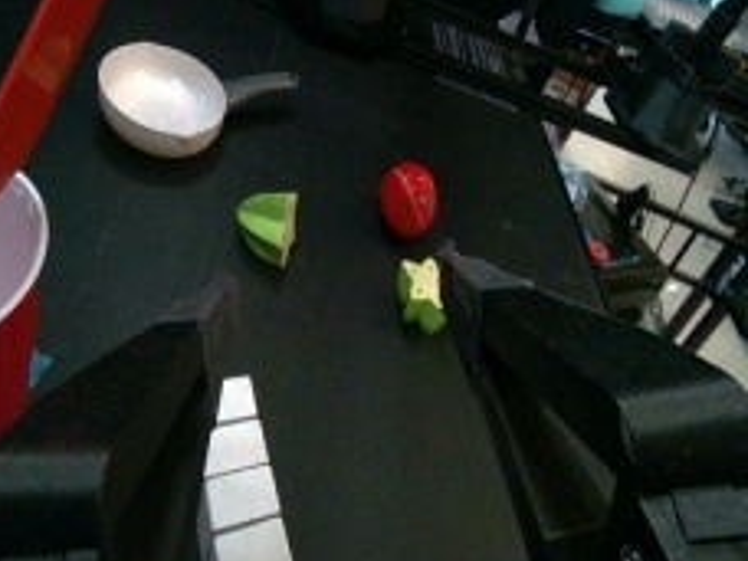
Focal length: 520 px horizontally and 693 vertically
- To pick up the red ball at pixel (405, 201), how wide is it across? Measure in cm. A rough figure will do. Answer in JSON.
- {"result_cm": 5}
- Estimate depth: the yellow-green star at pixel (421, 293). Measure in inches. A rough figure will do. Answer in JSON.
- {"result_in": 17}
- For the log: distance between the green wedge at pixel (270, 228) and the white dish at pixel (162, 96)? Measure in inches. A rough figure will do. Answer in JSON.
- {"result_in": 8}
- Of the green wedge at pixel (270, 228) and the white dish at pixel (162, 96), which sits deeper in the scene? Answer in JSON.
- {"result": "white dish"}
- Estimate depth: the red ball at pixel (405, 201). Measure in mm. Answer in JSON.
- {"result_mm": 491}
